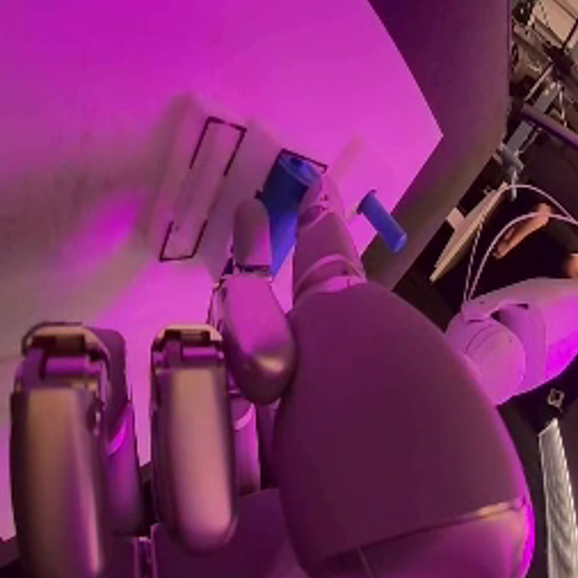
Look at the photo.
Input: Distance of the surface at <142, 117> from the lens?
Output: 9.2 cm or so.
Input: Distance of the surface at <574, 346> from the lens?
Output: 31.3 cm or so.
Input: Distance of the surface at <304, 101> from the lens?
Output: 13.9 cm or so.
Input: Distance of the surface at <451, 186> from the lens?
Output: 48.1 cm or so.
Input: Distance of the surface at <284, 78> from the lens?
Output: 12.2 cm or so.
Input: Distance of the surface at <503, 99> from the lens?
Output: 36.9 cm or so.
